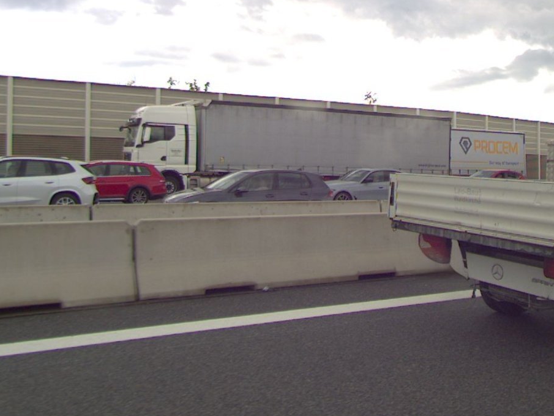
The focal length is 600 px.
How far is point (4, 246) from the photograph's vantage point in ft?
19.9

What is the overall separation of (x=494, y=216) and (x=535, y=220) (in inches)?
12.1

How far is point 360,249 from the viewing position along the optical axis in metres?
2.96

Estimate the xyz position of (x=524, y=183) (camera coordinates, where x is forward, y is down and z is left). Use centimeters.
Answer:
(411, -16, -174)

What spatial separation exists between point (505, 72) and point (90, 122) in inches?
1309

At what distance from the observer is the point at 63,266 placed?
6258 mm

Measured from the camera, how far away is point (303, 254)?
284 cm

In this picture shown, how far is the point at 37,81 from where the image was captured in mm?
34347

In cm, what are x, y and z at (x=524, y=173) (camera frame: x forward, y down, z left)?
(408, -23, -173)

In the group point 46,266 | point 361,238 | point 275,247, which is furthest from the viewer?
point 46,266

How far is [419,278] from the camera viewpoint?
3534 millimetres

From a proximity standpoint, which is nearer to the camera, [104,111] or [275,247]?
[275,247]

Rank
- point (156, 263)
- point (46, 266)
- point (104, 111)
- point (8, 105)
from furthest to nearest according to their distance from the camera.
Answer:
point (104, 111) > point (8, 105) > point (156, 263) > point (46, 266)

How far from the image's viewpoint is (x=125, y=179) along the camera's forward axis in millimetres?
20428

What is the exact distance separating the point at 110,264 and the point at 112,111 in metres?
31.4

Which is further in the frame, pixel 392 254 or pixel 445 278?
pixel 445 278

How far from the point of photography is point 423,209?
316cm

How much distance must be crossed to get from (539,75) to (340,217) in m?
2.92

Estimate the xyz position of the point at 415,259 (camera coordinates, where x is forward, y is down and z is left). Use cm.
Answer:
(315, 26, -73)

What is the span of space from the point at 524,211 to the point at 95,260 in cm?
443

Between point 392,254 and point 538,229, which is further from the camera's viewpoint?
point 538,229

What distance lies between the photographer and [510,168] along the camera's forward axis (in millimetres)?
4195

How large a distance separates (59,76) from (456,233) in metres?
35.0
